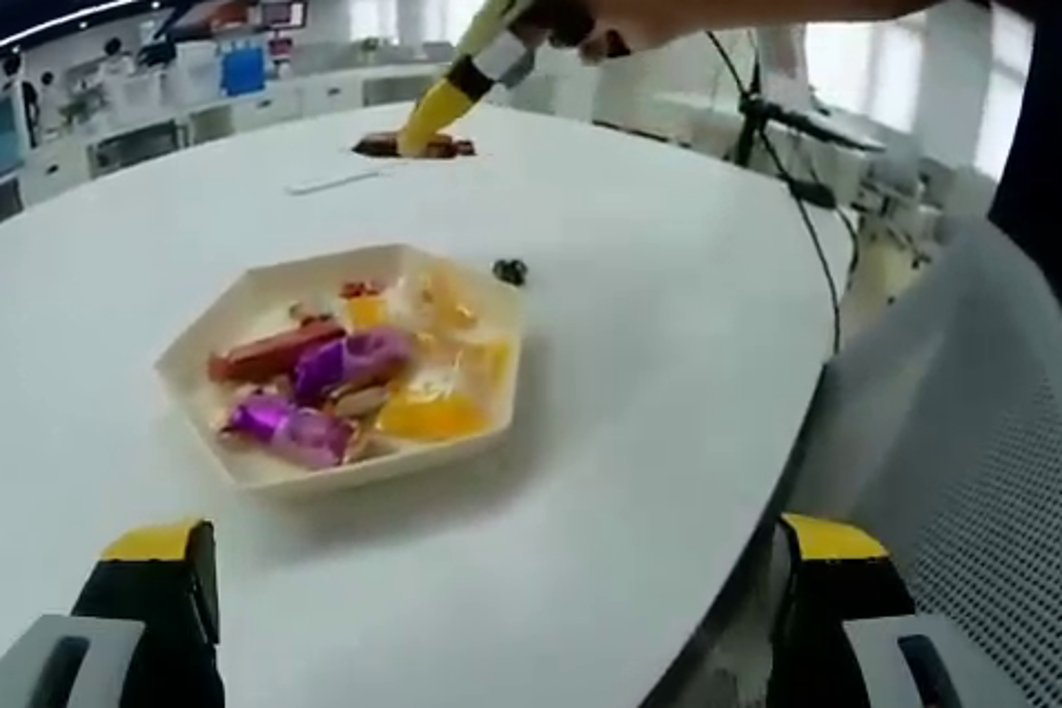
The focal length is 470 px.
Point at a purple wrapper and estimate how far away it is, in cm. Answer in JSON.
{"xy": [370, 355], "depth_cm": 24.5}
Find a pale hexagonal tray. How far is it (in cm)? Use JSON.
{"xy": [252, 310], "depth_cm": 29.9}
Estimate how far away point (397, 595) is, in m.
0.161
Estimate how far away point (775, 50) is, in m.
0.759
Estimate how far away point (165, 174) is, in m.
0.696
